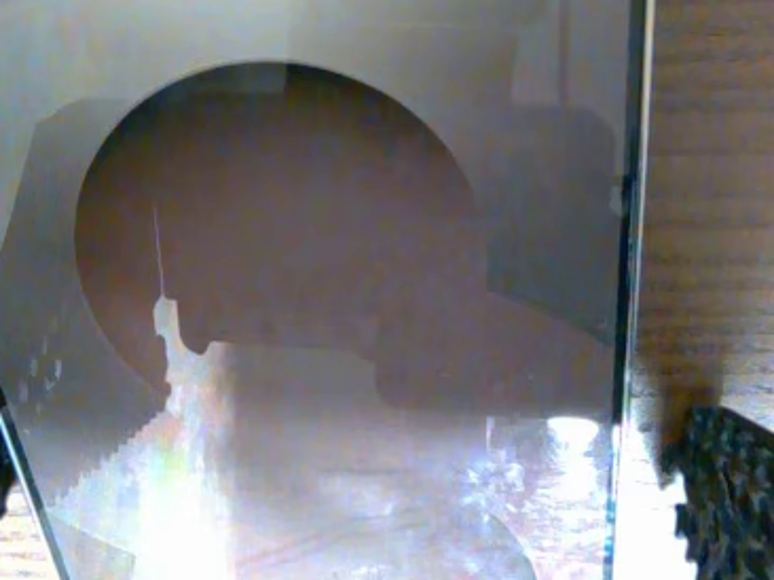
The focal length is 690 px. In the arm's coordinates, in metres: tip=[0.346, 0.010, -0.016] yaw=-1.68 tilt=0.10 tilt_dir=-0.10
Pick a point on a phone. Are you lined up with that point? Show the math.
Phone: pixel (307, 136)
Where the gripper would land: (349, 442)
Offset right in the picture ≈ -0.005 m
Offset up in the picture ≈ 0.046 m
Picture right, in the arm's axes = (cos(yaw), sin(yaw)) = (cos(-1.68), sin(-1.68)) = (-0.109, -0.994)
Picture up, in the arm's axes = (-sin(yaw), cos(yaw)) = (0.994, -0.109)
Move = offset right × picture right + offset up × picture up = -0.005 × (-0.109, -0.994) + 0.046 × (0.994, -0.109) = (0.046, 0.000) m
New position = tip + move = (0.346, 0.010) + (0.046, 0.000) = (0.392, 0.010) m
Length of the move = √(0.046² + 0.000²) = 0.046 m
Lined up (within 0.02 m)? 0.046 ≥ 0.02, so no
